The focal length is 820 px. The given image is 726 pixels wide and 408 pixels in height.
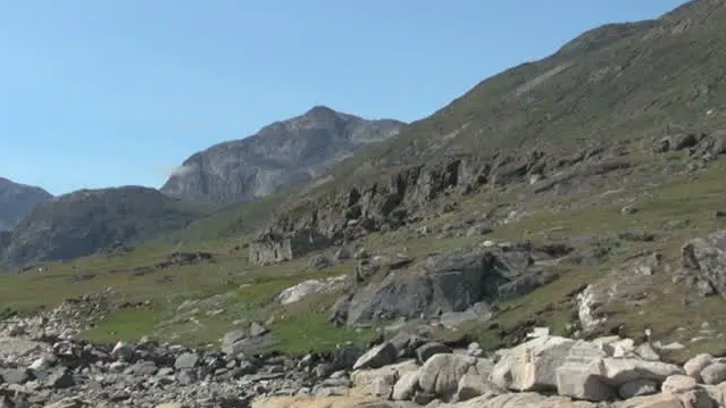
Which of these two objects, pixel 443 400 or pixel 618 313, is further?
pixel 618 313

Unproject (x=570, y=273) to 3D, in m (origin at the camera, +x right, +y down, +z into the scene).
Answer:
(11.79, 4.06, 48.36)

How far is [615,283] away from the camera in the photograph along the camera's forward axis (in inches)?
1632

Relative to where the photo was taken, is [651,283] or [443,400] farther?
[651,283]

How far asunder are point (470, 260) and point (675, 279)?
45.1 feet

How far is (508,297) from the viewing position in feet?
156

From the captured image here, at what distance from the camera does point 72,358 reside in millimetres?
51561

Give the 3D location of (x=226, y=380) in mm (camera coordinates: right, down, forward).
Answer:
(-7164, 9233, 41941)

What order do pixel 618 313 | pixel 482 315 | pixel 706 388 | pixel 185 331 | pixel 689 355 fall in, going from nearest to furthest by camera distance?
1. pixel 706 388
2. pixel 689 355
3. pixel 618 313
4. pixel 482 315
5. pixel 185 331

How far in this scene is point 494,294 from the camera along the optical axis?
48590 mm

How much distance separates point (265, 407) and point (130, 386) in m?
11.3

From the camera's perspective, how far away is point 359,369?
126ft

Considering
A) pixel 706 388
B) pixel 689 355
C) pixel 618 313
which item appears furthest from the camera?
pixel 618 313

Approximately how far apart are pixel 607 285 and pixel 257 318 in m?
27.3

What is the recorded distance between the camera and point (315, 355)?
45323mm

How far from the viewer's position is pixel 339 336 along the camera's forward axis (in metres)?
49.4

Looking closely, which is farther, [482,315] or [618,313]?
[482,315]

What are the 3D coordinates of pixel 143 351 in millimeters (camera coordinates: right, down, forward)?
(-14784, 9965, 53515)

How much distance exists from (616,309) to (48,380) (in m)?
29.9

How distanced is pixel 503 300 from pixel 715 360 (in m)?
20.3

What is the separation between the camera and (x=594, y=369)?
90.0 feet

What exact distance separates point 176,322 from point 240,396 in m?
32.7

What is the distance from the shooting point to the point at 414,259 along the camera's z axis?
2387 inches
